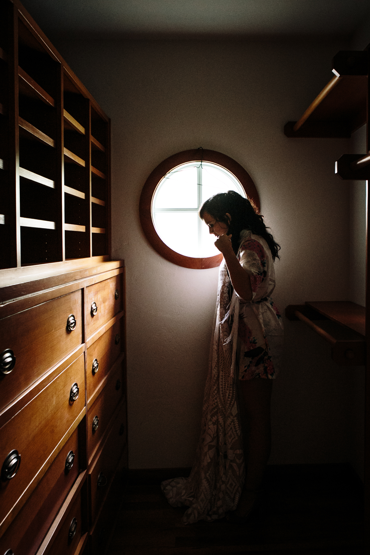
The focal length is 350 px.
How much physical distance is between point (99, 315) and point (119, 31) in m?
1.58

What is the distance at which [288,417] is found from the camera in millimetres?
2139

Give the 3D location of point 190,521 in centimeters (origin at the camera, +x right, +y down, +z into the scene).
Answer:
(3, 123, 175)

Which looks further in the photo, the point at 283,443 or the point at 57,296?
the point at 283,443

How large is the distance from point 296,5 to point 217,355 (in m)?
1.82

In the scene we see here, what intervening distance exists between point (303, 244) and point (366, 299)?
0.91m

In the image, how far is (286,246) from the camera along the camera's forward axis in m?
2.09

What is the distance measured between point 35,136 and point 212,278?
49.0 inches

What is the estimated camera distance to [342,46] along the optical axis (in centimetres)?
202

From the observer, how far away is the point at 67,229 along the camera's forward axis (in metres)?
1.44

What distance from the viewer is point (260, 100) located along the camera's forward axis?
2035mm

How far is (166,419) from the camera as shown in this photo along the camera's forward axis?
213 cm

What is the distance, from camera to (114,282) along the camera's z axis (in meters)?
1.86

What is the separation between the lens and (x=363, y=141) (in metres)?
1.90

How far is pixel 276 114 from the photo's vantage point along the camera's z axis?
6.69 ft

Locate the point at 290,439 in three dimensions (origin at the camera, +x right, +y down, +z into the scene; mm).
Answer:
(655, 1002, 2145)

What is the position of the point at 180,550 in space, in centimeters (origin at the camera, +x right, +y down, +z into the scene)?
(-2, 126, 161)

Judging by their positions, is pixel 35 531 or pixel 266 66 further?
pixel 266 66

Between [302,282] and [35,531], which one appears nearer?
[35,531]

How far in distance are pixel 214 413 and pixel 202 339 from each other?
43 centimetres

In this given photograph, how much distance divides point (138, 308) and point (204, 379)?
596 mm
